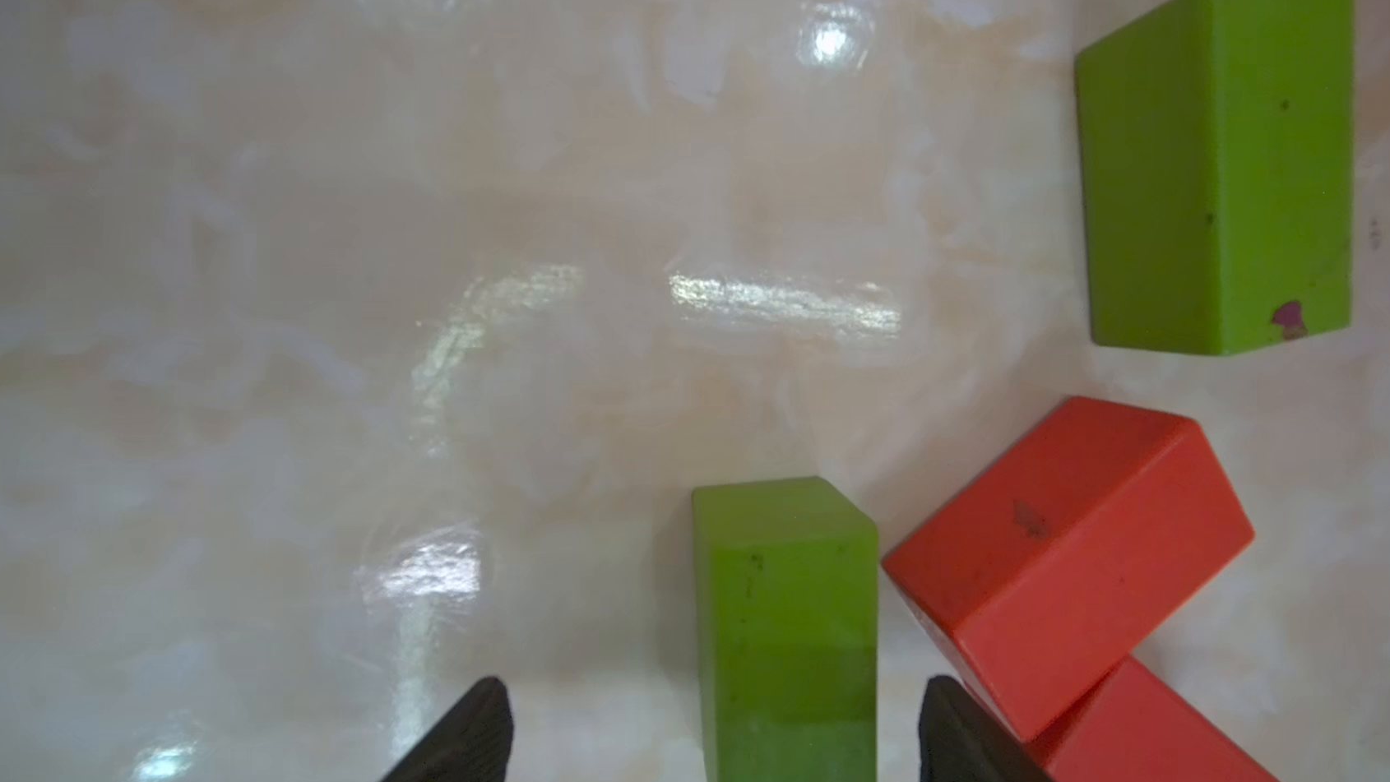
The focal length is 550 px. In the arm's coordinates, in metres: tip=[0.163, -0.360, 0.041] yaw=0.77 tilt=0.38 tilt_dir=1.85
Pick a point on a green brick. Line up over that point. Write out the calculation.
Green brick: pixel (786, 676)
Spot straight below the gripper: (721, 702)
Gap right in the image ≈ 0.010 m
Gap up in the image ≈ 0.007 m
Image right, in the arm's axes = (cos(yaw), sin(yaw)) = (cos(0.77), sin(0.77)) = (0.718, 0.696)
Image up, in the arm's axes = (-sin(yaw), cos(yaw)) = (-0.696, 0.718)
Move = gap right × image right + gap up × image up = 0.010 × (0.718, 0.696) + 0.007 × (-0.696, 0.718) = (0.002, 0.012) m
Target = tip + move = (0.163, -0.360) + (0.002, 0.012) = (0.165, -0.348) m
Distance to move = √(0.002² + 0.012²) = 0.012 m
Lined up before moving (within 0.02 m)? 0.012 < 0.02, so yes
